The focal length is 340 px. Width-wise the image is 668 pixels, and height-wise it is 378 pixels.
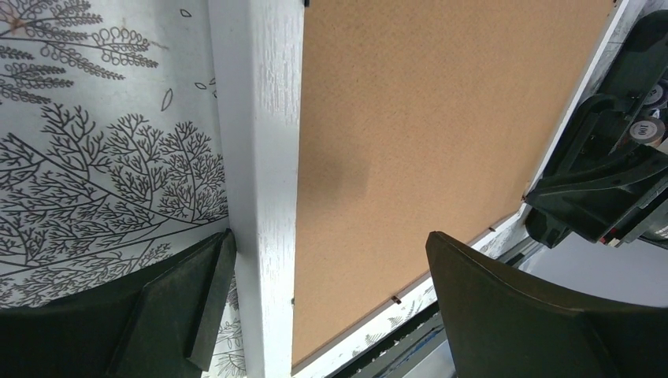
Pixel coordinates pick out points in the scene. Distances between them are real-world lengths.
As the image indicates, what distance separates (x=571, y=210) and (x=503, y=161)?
129 mm

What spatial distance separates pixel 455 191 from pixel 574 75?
0.17 m

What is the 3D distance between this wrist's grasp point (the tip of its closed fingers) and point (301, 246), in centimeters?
2.8

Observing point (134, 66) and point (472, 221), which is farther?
point (472, 221)

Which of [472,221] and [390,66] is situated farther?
[472,221]

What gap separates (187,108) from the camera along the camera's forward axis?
11.3cm

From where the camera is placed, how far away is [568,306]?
0.211ft

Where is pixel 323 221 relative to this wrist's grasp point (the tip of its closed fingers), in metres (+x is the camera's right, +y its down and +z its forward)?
(-0.004, -0.004, 0.024)

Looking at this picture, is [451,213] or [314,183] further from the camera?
[451,213]

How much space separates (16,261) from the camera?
102mm

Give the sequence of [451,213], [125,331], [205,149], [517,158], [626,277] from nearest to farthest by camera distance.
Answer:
1. [125,331]
2. [205,149]
3. [451,213]
4. [517,158]
5. [626,277]

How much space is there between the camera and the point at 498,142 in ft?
0.89

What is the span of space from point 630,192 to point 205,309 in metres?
0.39

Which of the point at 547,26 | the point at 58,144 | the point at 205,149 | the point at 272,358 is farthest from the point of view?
the point at 547,26

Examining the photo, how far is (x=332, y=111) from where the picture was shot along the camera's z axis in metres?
0.14

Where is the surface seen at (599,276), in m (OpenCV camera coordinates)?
(0.604, 0.193, 0.768)

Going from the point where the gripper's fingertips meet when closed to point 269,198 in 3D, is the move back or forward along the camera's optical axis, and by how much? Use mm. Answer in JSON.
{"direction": "back", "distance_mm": 19}

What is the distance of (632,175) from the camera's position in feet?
1.04

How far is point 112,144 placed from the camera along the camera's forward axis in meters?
0.10

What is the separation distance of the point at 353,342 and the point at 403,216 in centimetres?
13.6

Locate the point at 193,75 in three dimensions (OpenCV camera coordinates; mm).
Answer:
(-46, -38, 109)

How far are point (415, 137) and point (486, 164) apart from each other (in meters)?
0.12

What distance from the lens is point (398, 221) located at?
230mm

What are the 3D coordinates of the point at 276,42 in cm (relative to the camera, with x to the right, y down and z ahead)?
(-1.8, -4.6, 10.2)

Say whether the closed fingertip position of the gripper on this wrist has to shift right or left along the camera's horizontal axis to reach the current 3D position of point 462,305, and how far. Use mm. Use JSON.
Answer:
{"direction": "right", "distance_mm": 43}

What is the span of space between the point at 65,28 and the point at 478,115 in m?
0.22

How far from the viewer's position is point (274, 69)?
0.11 m
